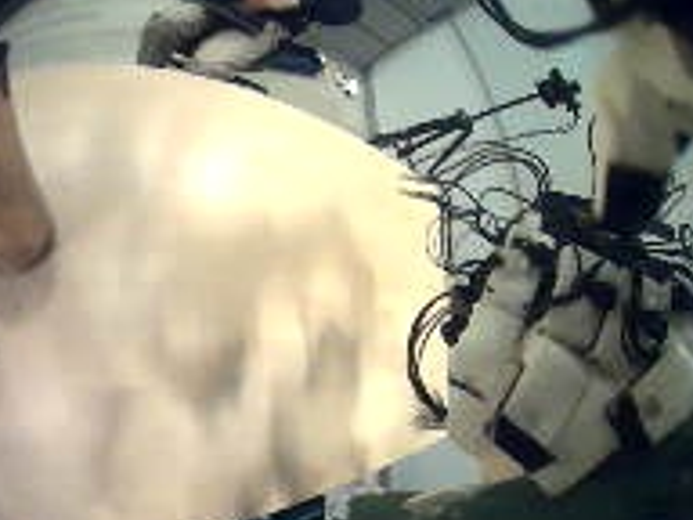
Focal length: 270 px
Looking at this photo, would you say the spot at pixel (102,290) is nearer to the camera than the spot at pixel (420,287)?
yep
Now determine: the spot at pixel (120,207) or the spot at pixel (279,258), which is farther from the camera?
The spot at pixel (279,258) is further.
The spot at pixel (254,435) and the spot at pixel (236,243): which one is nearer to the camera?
The spot at pixel (254,435) is the nearer one.
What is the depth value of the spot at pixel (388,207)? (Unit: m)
I'd say 0.693 metres.
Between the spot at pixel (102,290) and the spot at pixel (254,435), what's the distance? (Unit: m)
Straight line: 0.295 metres.
